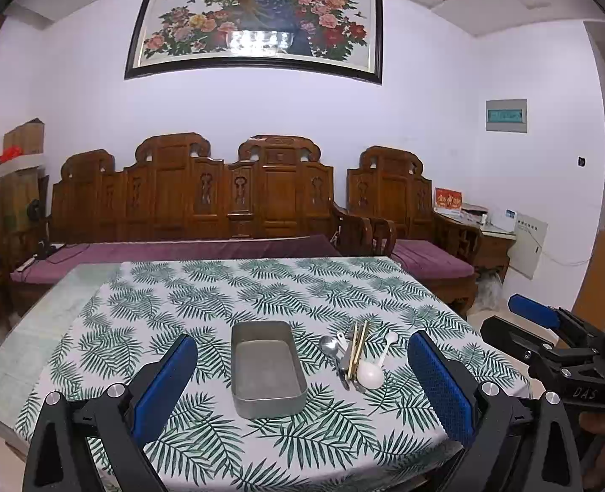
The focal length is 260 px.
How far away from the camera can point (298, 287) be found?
0.801 m

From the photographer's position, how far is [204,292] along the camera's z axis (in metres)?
0.727

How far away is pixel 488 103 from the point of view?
163.0cm

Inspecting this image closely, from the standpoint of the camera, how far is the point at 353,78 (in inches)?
61.05

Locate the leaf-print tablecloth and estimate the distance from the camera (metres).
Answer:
(185, 299), 0.677 metres

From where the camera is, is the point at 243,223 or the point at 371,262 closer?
the point at 371,262

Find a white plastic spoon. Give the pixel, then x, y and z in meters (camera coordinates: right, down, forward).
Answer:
[372, 374], at (0.133, 0.242, 0.438)

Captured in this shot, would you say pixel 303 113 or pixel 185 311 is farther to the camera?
pixel 303 113

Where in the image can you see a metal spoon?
(329,347)

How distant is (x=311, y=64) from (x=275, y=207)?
40.93 inches

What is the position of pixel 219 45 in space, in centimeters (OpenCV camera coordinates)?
(-54.8, -135.2, 130.1)

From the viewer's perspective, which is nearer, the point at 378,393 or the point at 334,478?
the point at 334,478

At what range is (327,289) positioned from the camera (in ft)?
2.627

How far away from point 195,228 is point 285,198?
598 mm

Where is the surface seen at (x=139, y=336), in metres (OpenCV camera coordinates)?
(-0.387, 0.208, 0.500)

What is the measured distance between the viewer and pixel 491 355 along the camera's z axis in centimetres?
48.9

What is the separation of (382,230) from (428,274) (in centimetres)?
33.7

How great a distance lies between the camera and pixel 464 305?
1.372 metres

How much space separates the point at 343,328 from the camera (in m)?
0.611

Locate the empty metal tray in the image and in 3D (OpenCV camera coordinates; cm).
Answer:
(266, 369), at (-7.1, 23.9, 46.1)

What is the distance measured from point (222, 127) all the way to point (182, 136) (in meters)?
0.268
